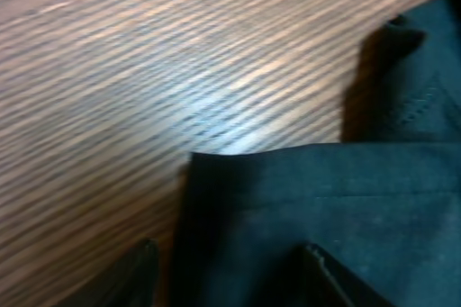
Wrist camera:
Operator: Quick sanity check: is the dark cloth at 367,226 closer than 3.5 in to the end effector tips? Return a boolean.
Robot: true
